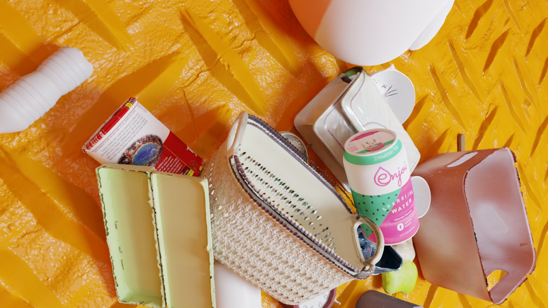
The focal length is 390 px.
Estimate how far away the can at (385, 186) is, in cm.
58.5
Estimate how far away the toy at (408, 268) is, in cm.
75.4
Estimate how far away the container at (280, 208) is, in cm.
51.0
